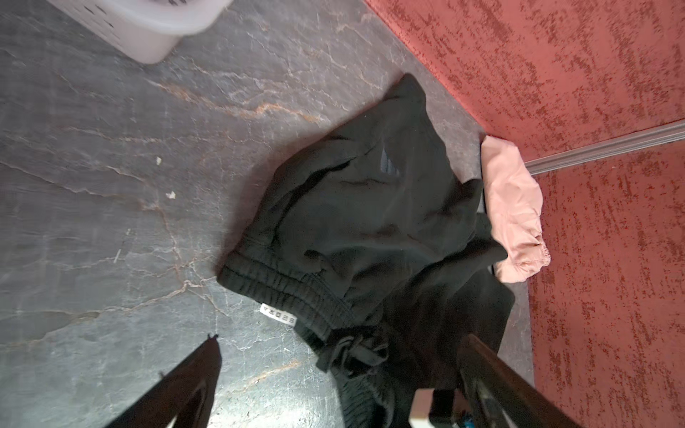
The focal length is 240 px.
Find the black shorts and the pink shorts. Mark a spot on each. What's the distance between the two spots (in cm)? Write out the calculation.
Black shorts: at (370, 207), depth: about 31.3 cm
Pink shorts: at (513, 207), depth: about 62.7 cm
Difference across the image: about 41.2 cm
Depth difference = 62.7 - 31.3 = 31.4 cm
Distance = sqrt(difference across the image^2 + depth difference^2) = sqrt(41.2^2 + 31.4^2) = 51.8 cm
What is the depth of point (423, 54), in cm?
51.9
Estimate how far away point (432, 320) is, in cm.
37.1
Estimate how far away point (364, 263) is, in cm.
30.3
